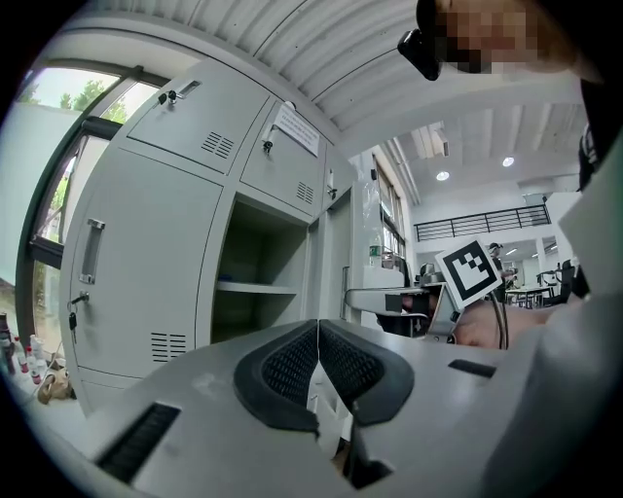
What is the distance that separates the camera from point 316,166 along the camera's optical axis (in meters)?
0.532

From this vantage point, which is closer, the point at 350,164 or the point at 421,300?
the point at 421,300

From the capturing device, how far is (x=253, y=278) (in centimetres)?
69.2

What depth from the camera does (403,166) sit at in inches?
170.43

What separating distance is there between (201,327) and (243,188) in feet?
1.047

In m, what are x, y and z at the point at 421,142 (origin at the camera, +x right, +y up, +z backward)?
(3.507, 3.454, -3.500)

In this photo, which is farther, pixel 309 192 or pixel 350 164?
pixel 350 164

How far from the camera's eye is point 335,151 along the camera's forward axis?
652 mm

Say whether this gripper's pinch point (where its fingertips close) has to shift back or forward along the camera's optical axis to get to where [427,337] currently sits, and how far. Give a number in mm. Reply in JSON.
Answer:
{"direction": "forward", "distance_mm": 18}

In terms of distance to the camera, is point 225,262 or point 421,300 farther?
point 225,262

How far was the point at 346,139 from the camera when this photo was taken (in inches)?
56.16

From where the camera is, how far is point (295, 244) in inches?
20.71

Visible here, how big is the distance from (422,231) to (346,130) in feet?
19.667

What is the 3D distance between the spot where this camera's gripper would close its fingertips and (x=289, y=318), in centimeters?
41.2

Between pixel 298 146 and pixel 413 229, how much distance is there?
682.0 cm

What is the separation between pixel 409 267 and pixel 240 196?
275.7 cm

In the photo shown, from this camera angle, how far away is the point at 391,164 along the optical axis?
4.142 meters

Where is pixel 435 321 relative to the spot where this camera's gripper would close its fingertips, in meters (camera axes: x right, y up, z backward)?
(0.122, -0.024, -0.011)

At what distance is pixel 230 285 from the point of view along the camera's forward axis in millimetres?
313

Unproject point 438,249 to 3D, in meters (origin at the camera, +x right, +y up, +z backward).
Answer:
(5.017, -0.032, -4.881)

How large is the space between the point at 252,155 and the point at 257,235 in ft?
1.459

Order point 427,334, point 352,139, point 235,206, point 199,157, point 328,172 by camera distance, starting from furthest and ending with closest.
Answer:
point 352,139 → point 328,172 → point 235,206 → point 199,157 → point 427,334

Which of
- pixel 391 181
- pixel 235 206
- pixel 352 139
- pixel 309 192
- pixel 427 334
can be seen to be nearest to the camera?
pixel 427 334

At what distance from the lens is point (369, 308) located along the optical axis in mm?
183

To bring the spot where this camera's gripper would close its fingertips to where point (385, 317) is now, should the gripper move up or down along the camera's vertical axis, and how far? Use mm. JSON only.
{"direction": "down", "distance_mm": 46}

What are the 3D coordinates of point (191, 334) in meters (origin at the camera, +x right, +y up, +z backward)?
(-0.233, -0.163, -0.208)

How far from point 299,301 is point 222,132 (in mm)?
516
